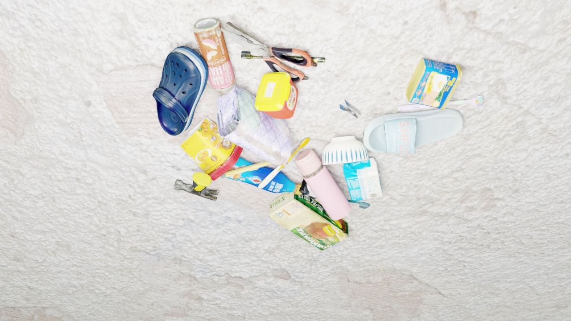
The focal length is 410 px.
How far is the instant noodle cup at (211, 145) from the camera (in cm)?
103.3
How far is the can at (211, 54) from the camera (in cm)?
87.7
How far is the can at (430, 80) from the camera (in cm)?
90.2
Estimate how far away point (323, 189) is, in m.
1.05
